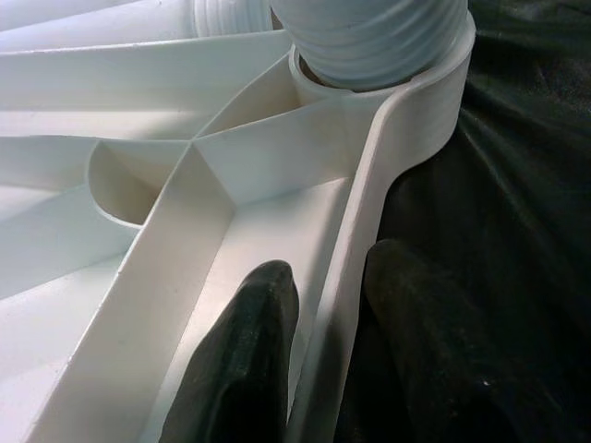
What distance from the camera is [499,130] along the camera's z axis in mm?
139

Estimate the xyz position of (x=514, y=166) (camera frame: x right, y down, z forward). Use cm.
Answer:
(7.3, -1.9, 12.8)

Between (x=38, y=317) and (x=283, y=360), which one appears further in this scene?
(x=38, y=317)

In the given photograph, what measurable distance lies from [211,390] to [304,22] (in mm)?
93

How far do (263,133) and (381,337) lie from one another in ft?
0.267

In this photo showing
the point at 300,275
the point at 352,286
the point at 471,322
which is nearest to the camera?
the point at 471,322

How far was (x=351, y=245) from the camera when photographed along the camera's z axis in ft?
0.285

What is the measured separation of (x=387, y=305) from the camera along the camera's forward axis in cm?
8.0

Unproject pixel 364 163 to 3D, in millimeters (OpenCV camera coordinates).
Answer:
(17, -16, 103)

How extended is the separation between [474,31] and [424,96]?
0.089 feet

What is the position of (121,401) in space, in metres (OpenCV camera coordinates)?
(-0.053, 0.052, 0.111)

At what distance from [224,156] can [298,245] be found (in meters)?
0.045

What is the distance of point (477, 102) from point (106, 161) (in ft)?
0.493

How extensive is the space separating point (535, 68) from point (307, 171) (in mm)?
100

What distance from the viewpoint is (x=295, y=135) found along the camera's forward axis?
0.137 meters

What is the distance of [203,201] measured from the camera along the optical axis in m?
0.148

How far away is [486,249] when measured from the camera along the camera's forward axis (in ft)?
0.376

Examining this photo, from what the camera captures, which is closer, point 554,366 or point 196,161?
point 554,366

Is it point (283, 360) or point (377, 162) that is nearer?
point (283, 360)

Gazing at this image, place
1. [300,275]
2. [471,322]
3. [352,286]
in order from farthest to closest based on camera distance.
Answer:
[300,275], [352,286], [471,322]

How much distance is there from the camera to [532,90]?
146 mm

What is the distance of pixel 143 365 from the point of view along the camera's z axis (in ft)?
0.389

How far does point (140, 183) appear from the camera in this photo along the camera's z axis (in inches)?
6.32
